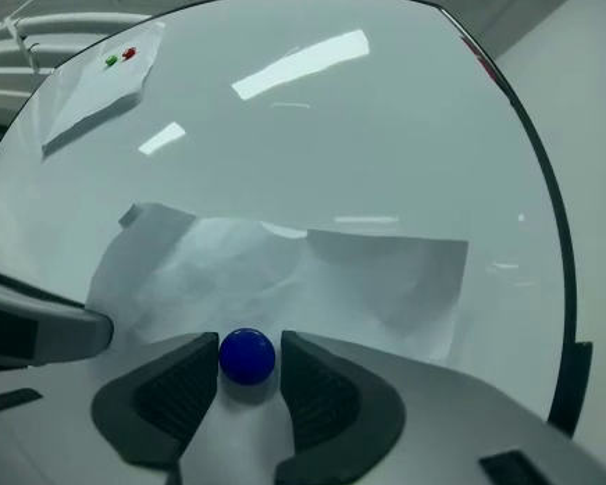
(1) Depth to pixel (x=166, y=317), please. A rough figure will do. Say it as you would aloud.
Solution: Ten centimetres
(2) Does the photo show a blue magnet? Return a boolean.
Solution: True
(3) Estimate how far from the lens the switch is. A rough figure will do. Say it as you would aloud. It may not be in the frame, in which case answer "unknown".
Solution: unknown
